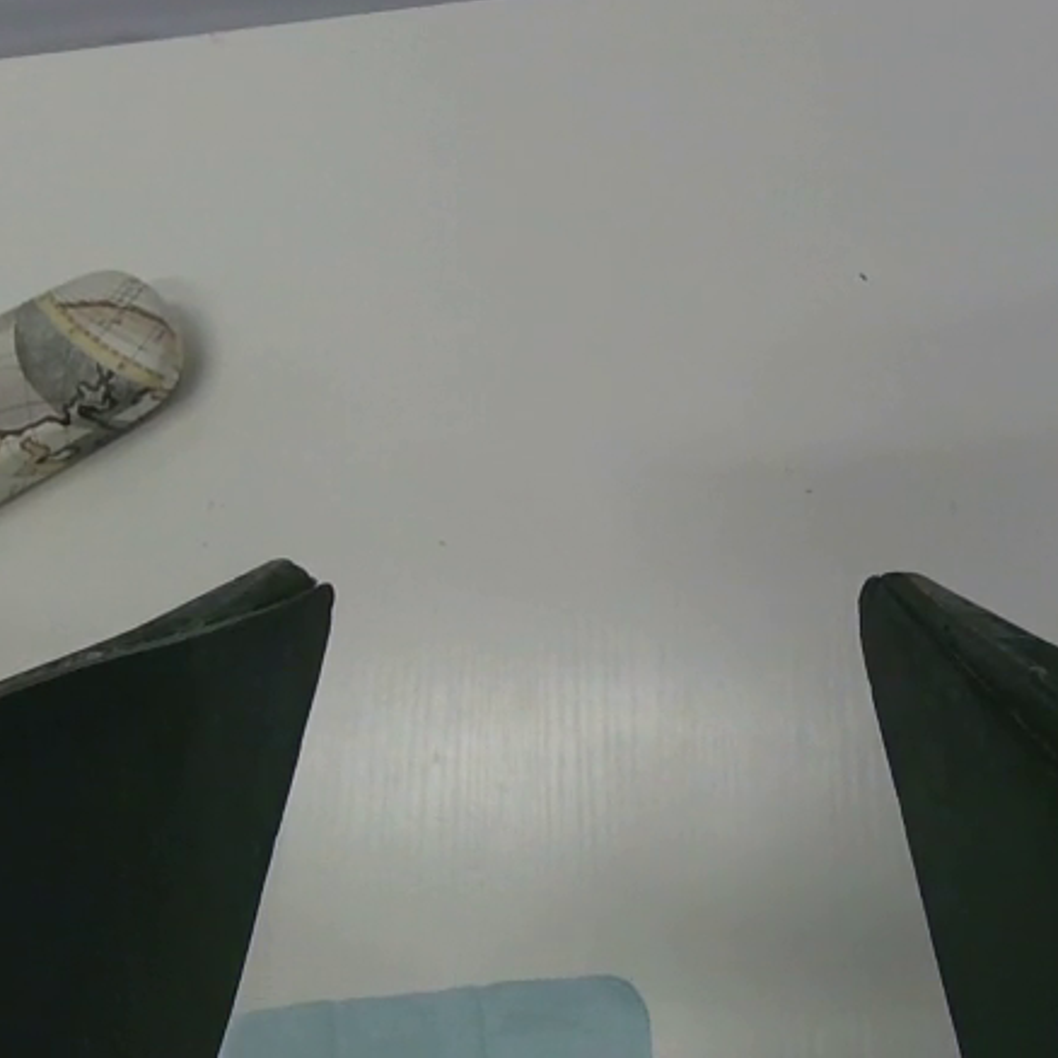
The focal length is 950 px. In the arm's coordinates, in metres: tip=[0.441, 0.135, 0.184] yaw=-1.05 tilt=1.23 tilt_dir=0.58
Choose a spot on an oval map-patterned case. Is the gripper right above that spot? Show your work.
Oval map-patterned case: at (66, 370)
Going straight down, the gripper lands at: (682, 712)
Error right in the image ≈ -0.227 m
Error up in the image ≈ 0.125 m
Image right, in the arm's axes = (cos(yaw), sin(yaw)) = (cos(-1.05), sin(-1.05)) = (0.498, -0.867)
Image up, in the arm's axes = (-sin(yaw), cos(yaw)) = (0.867, 0.498)
Move = error right · image right + error up · image up = -0.227 · (0.498, -0.867) + 0.125 · (0.867, 0.498) = (-0.005, 0.259) m
Target = tip + move = (0.441, 0.135) + (-0.005, 0.259) = (0.436, 0.394) m
Length of the move = √((-0.005)² + 0.259²) = 0.259 m
Lined up (within 0.02 m)? 0.259 ≥ 0.02, so no
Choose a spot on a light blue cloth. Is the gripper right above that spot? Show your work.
Light blue cloth: at (588, 1015)
Going straight down, the gripper lands at: (682, 712)
Error right in the image ≈ -0.031 m
Error up in the image ≈ -0.090 m
Image right, in the arm's axes = (cos(yaw), sin(yaw)) = (cos(-1.05), sin(-1.05)) = (0.498, -0.867)
Image up, in the arm's axes = (-sin(yaw), cos(yaw)) = (0.867, 0.498)
Move = error right · image right + error up · image up = -0.031 · (0.498, -0.867) + (-0.090) · (0.867, 0.498) = (-0.093, -0.018) m
Target = tip + move = (0.441, 0.135) + (-0.093, -0.018) = (0.348, 0.117) m
Length of the move = √((-0.093)² + (-0.018)²) = 0.095 m
Lined up (within 0.02 m)? 0.095 ≥ 0.02, so no
